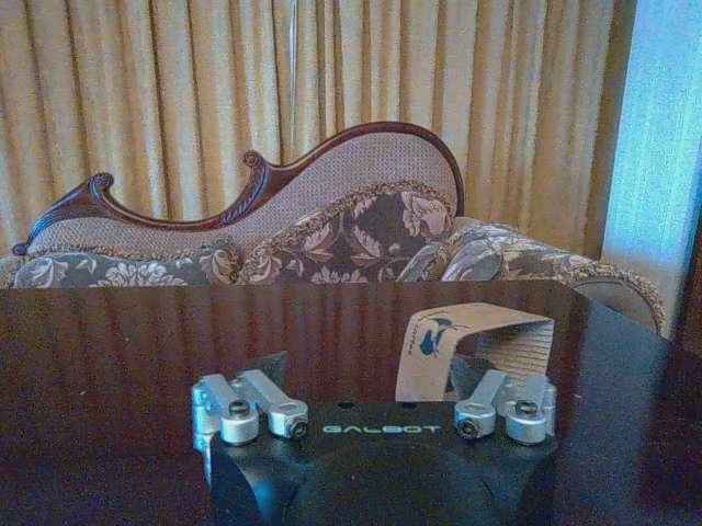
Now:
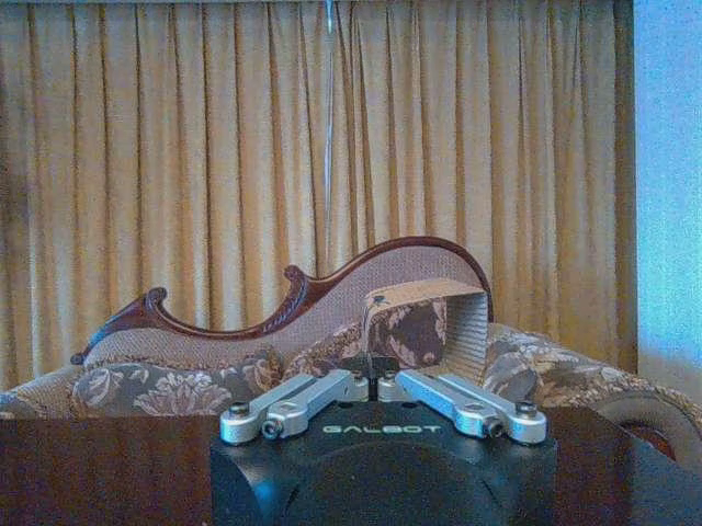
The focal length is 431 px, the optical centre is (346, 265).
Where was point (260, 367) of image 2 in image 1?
[218, 258]
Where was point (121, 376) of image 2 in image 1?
[66, 266]
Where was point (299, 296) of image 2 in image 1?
[261, 184]
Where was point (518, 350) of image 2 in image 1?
[486, 238]
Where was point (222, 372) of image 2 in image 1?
[177, 262]
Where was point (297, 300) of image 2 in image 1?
[258, 189]
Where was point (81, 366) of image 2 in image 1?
[23, 256]
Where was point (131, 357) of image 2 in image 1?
[76, 247]
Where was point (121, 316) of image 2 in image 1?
[63, 203]
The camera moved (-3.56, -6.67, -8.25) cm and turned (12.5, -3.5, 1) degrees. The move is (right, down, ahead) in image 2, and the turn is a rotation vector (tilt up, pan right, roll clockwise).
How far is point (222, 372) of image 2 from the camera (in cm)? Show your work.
Match in image 1: (177, 262)
Lens distortion: small
With the camera's turn undone = (177, 262) rotated by (-12.5, 3.5, -1) degrees = (204, 359)
Shift in x = 204 − 222 = -18 px
Pixels from centre = 204 − 346 = -142 px
Depth = (focal length × move right − pixels from centre × move ahead) ÷ shift = (431 × (-3.56) − (-142) × (-8.25)) ÷ (-18) = (-1534.36 − 1171.5) ÷ (-18) = -2705.86 ÷ (-18) = 150.3 cm
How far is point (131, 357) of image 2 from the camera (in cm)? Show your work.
Match in image 1: (76, 247)
Lens distortion: small
With the camera's turn undone = (76, 247) rotated by (-12.5, 3.5, -1) degrees = (108, 345)
Shift in x = 108 − 131 = -23 px
Pixels from centre = 108 − 346 = -238 px
Depth = (focal length × move right − pixels from centre × move ahead) ÷ shift = (431 × (-3.56) − (-238) × (-8.25)) ÷ (-23) = (-1534.36 − 1963.5) ÷ (-23) = -3497.86 ÷ (-23) = 152.1 cm
